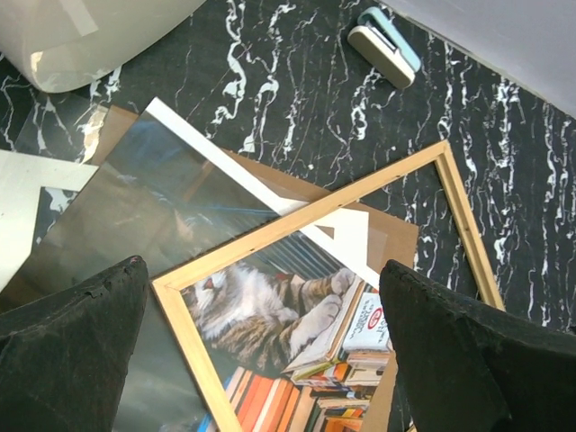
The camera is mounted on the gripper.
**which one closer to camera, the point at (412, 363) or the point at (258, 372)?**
Measured from the camera, the closer of the point at (412, 363) and the point at (258, 372) is the point at (412, 363).

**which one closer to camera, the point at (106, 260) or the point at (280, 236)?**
Measured from the camera, the closer of the point at (106, 260) and the point at (280, 236) is the point at (106, 260).

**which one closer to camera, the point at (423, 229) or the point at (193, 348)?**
Measured from the camera, the closer of the point at (423, 229) and the point at (193, 348) is the point at (193, 348).

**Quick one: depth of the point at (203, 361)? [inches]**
The point at (203, 361) has a depth from the camera of 14.5 inches.

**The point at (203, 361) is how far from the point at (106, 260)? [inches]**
The Euclidean distance from the point at (106, 260) to the point at (203, 361) measures 5.2 inches.

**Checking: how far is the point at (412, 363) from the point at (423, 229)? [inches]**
Between the point at (412, 363) and the point at (423, 229), the distance is 17.6 inches.

